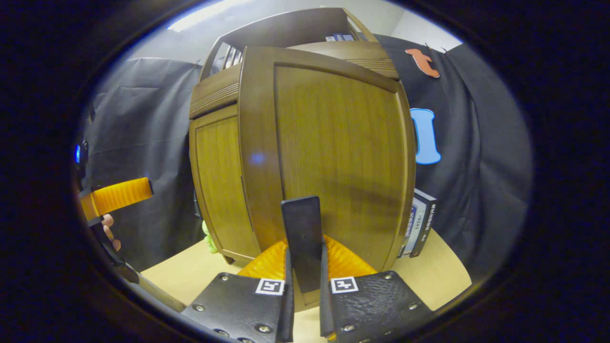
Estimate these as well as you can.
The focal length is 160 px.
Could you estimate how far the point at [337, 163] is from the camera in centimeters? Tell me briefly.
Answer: The point at [337, 163] is at a depth of 13.6 cm.
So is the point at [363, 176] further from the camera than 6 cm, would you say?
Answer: yes
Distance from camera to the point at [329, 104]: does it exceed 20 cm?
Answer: no
